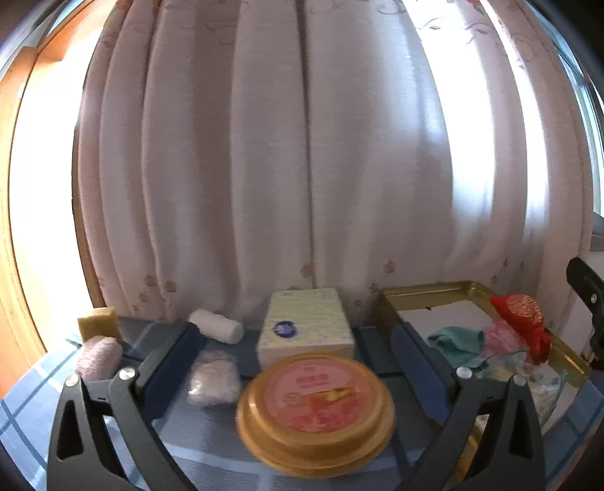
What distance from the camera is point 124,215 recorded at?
255 mm

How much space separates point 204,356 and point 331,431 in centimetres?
17.6

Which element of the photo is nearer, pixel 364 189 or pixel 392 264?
pixel 364 189

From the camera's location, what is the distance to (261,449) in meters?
0.11

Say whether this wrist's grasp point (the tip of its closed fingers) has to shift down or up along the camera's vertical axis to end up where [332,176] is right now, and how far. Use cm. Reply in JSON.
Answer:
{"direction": "up", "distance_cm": 13.5}

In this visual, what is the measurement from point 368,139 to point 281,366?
0.26 metres

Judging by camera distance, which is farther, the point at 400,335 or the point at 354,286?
the point at 354,286

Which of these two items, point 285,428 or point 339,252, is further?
point 339,252

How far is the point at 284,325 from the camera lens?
238 millimetres

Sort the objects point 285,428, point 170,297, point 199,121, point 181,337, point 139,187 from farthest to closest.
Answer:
point 170,297, point 139,187, point 199,121, point 285,428, point 181,337

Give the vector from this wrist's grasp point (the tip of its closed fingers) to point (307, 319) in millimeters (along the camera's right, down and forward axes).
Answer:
(13, 32, 118)

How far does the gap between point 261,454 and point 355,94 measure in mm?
360

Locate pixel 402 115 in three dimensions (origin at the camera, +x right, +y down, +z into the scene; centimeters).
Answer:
(13.1, -17.6, 22.2)

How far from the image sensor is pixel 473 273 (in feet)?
1.00

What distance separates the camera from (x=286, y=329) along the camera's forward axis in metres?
0.23

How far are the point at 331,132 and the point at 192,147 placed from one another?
0.17 m

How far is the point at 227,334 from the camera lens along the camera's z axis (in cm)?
27.7

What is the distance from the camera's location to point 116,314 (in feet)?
0.85

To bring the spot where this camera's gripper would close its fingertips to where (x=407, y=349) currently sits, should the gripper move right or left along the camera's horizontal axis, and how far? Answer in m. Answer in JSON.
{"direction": "right", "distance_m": 0.050}

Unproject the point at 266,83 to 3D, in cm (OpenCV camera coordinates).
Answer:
(-3.5, -20.8, 21.7)

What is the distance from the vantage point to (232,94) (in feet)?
0.72

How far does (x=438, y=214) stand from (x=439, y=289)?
0.421 feet

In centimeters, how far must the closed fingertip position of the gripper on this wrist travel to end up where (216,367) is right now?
14.0

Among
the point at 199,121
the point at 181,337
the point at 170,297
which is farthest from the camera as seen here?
the point at 170,297

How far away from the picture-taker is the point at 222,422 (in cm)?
16.4

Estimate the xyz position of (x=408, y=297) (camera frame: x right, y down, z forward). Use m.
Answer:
(0.171, 0.058, 0.321)

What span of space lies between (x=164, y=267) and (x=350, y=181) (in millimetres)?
265
